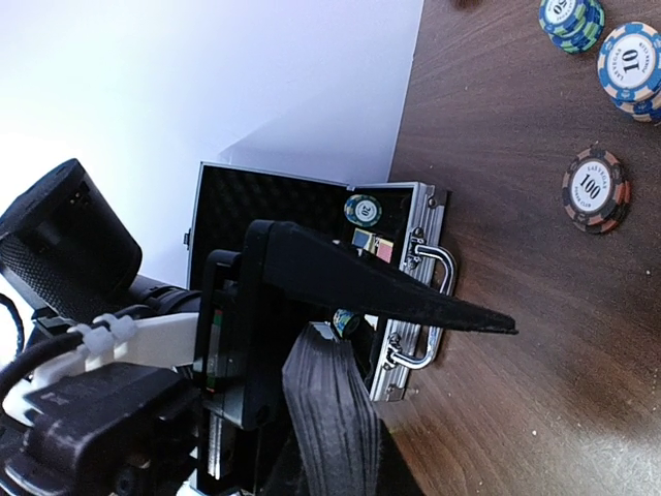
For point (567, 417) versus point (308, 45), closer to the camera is point (567, 417).
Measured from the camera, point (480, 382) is 21 cm away.
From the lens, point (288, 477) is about 6 cm away.
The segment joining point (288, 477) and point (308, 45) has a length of 50 cm.
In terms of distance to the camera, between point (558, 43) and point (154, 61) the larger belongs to point (154, 61).
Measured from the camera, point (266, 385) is 11 cm away.
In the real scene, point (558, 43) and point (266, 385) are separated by 24 cm, point to point.
